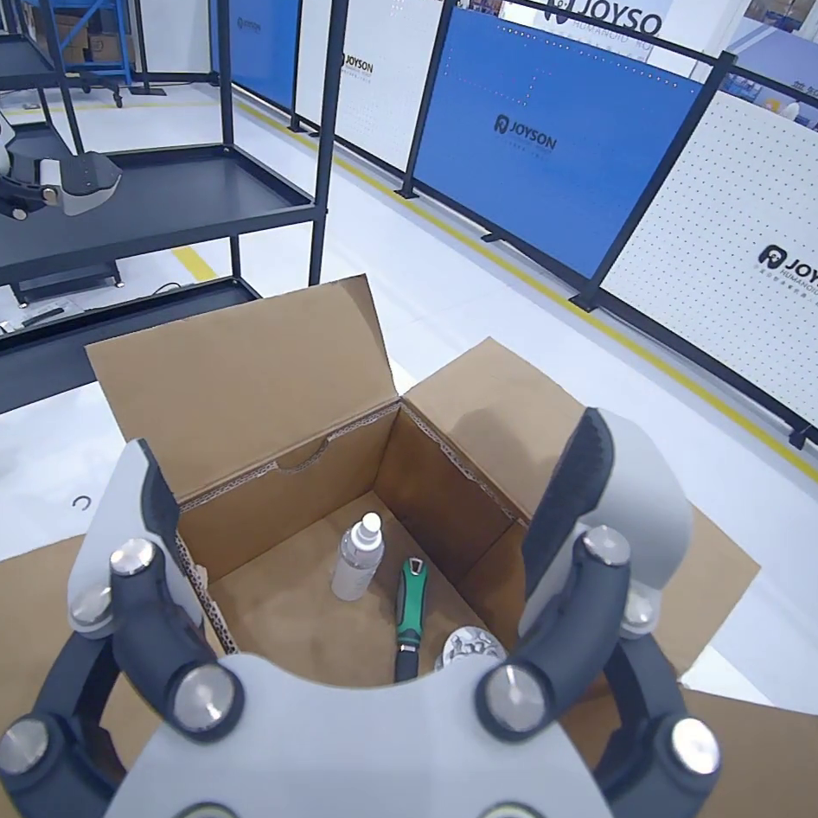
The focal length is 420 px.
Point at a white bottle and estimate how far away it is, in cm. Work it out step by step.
Position in the image: (359, 557)
Edges: (338, 551), (380, 562)
Size in the image = sqrt((380 - 338)^2 + (562 - 551)^2) = 43 px
True size ≈ 3.7 cm
Depth = focal length * true size / size in the image = 420 * 3.7 / 43 = 36.1 cm
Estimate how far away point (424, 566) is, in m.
0.428
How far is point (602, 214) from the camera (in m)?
2.043
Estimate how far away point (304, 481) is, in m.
0.386
